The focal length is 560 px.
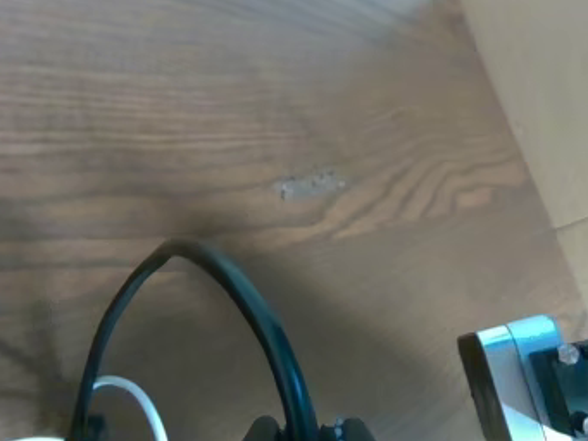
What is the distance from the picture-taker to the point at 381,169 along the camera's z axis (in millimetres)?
514

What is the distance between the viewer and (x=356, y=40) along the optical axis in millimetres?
569

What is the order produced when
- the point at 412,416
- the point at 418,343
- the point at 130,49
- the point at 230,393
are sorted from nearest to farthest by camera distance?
the point at 230,393 < the point at 130,49 < the point at 412,416 < the point at 418,343

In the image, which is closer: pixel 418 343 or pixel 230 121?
pixel 230 121

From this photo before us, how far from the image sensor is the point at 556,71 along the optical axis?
0.775 metres

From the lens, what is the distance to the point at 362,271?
43.7 centimetres

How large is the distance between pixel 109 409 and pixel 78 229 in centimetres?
9.0

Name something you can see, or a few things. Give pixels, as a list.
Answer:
- black cable (176,252)

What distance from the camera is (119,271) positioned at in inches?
11.49

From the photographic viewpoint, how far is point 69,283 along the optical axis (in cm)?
27.1

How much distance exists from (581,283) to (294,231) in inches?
22.27

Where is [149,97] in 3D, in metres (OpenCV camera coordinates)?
(-0.088, -0.075, 0.349)

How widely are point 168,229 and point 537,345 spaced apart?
22.3 centimetres

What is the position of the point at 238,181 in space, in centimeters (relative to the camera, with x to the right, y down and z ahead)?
(-3.6, -2.5, 37.8)

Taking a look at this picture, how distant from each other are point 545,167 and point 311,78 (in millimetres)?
467

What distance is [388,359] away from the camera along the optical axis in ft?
1.378

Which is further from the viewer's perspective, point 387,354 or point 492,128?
point 492,128

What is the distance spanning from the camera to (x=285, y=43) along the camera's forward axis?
47.7 cm
